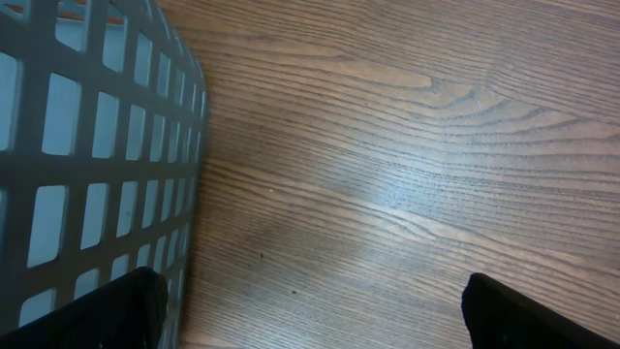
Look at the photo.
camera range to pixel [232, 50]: 29.8 cm
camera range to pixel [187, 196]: 25.4 cm
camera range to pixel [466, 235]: 28.3 cm
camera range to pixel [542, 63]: 28.1 cm
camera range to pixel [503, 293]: 7.8 cm
